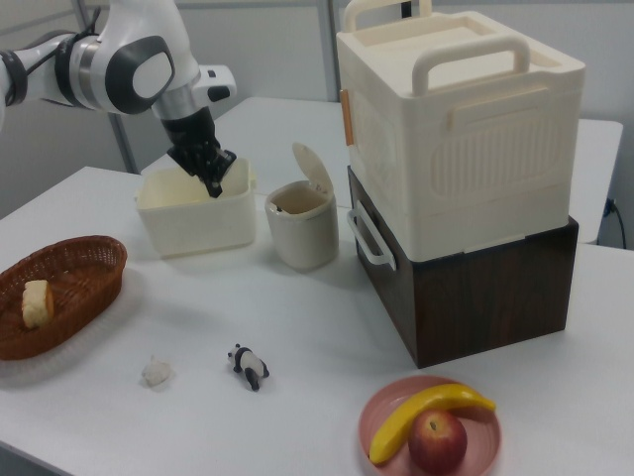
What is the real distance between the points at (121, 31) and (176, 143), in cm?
20.5
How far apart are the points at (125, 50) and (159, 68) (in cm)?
5.0
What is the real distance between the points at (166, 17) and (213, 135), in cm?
19.9
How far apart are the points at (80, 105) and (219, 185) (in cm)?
27.5
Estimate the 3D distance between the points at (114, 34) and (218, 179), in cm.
29.6
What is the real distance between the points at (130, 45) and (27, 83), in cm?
14.0
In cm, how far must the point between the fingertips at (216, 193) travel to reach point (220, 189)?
1.8
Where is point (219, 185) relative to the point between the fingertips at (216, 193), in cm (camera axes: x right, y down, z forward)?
0.9, -1.2, -2.2
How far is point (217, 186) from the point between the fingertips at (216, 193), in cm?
2.9
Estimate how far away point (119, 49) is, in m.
0.746
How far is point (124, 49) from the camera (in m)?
0.748
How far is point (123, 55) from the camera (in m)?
0.745
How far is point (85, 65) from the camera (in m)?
0.752
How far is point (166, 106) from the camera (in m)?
0.866
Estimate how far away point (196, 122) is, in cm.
90.3
